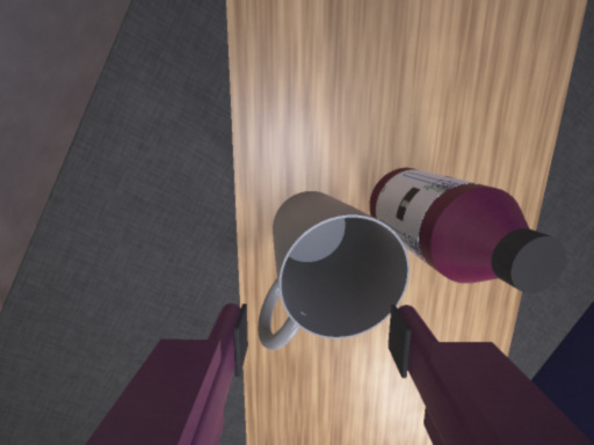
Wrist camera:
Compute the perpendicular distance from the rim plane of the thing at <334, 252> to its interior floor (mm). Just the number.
100
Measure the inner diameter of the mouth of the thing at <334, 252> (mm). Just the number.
74
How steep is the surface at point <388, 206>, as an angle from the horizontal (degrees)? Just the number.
90
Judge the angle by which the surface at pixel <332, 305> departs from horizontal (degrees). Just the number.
87
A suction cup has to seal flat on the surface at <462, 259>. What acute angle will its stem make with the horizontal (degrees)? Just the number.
33
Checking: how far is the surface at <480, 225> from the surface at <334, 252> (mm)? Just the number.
132
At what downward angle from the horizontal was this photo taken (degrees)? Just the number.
71
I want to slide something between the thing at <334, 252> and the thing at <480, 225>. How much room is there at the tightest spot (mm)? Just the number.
17
